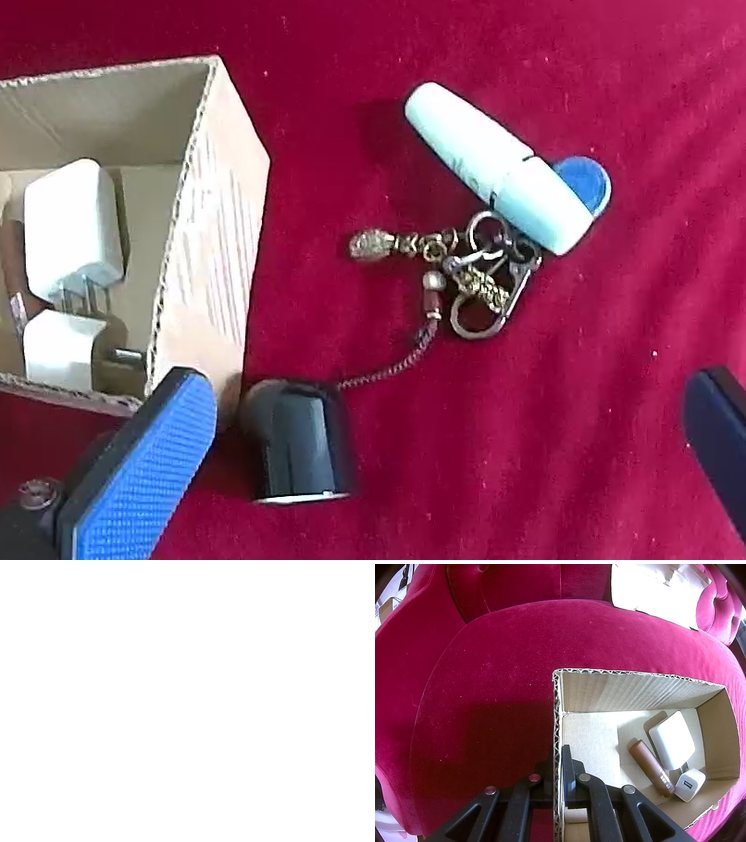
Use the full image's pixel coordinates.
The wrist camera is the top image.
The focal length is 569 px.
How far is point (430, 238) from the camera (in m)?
0.22
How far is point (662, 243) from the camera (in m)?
0.22
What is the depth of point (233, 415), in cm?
18.6
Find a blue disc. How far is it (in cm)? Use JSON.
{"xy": [584, 185], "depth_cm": 22.3}
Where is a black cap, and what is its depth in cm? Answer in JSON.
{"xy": [302, 445], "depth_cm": 15.9}
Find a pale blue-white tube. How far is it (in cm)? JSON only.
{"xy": [501, 167], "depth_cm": 20.9}
